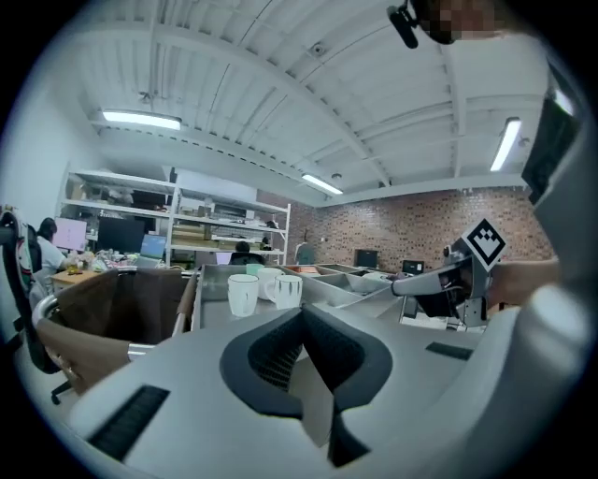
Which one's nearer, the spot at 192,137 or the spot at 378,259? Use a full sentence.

Checking the spot at 192,137 against the spot at 378,259, the one with less depth is the spot at 192,137.

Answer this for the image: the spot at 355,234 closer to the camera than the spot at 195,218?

no

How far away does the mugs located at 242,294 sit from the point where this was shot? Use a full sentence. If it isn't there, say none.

The distance from the camera to the mugs located at 242,294 comes out to 0.29 m.

